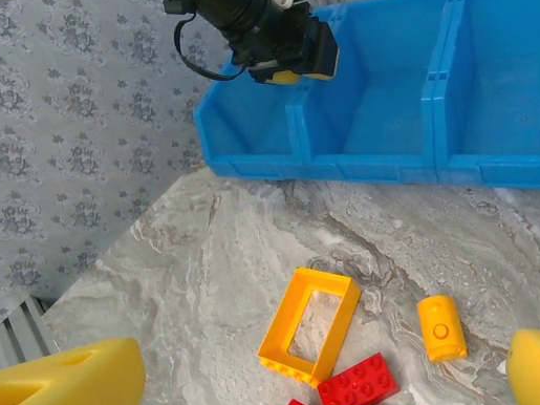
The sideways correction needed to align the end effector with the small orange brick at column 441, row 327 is 0.10 m to the right.
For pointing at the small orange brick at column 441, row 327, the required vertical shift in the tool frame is down.
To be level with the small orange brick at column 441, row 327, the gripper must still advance 0.19 m.
